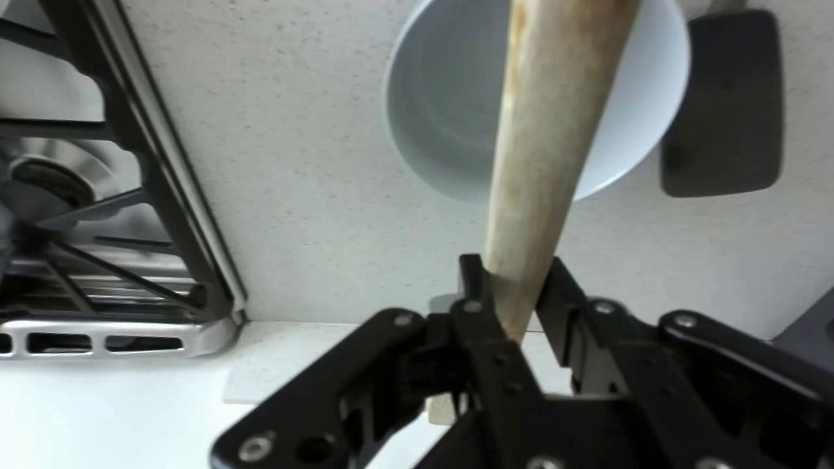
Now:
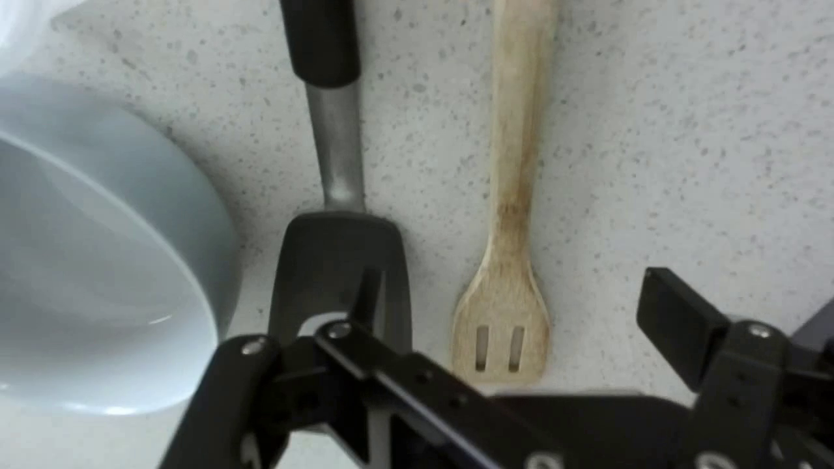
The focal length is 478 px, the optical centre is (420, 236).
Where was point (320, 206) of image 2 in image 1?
[705, 10]
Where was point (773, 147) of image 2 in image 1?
out of view
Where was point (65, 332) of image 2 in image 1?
[481, 162]
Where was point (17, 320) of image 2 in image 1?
[454, 155]
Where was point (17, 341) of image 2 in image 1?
[460, 169]
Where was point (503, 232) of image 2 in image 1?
out of view
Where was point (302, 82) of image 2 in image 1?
out of view
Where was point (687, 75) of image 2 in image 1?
out of view
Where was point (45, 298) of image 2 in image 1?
[462, 139]
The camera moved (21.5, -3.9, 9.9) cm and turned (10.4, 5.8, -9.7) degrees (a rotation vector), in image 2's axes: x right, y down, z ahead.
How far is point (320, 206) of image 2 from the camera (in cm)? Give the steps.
Match in image 1: (705, 10)
Lens distortion: small
Corrected for the turn = (705, 10) rotated by (-10.4, -5.8, 9.7) degrees = (653, 158)
Parallax in x = 653 - 320 = 333 px
Pixels from centre = 653 - 420 = 233 px
Depth = (focal length * move right - pixels from centre * move ahead) / parallax = (478 * 21.5 - 233 * 9.9) / 333 = (10277 - 2306.7) / 333 = 7970.3 / 333 = 23.9 cm
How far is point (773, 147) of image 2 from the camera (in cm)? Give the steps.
Match in image 1: out of view, so can't triangulate
Estimated depth ~ 20.8 cm
